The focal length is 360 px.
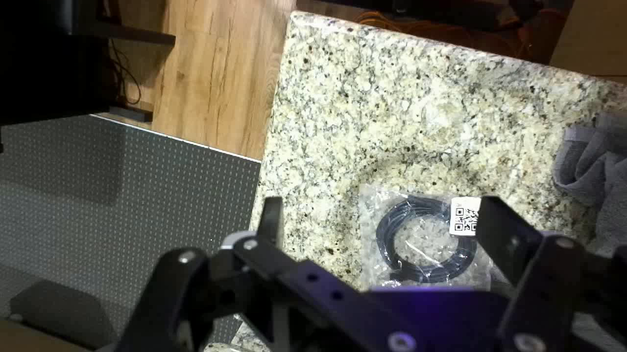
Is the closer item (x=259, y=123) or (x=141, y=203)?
(x=259, y=123)

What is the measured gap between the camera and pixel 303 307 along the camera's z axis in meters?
0.085

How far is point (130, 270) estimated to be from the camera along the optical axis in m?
1.692

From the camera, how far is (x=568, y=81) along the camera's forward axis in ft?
1.407

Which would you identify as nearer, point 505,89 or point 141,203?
point 505,89

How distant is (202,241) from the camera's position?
62.23 inches

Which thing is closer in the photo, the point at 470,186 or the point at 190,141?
the point at 470,186

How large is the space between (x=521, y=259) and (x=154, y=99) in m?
1.558

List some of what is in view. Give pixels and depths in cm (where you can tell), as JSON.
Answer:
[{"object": "clear plastic bag", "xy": [423, 242]}, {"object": "granite counter", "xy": [352, 98], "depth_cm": 48.1}, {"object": "grey towel", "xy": [605, 171], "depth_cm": 41.5}]

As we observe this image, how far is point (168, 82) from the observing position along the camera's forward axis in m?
1.428

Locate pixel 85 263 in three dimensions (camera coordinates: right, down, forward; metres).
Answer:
(-1.109, 0.417, 1.730)

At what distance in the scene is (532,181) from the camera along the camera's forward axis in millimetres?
467

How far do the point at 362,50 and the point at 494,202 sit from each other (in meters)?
0.358

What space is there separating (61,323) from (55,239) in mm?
499

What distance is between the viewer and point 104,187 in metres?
1.593

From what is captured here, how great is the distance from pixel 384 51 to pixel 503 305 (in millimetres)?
416

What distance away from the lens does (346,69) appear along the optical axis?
47.3 centimetres

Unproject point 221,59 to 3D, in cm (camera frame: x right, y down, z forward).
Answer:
(-35.9, -44.6, 135.9)
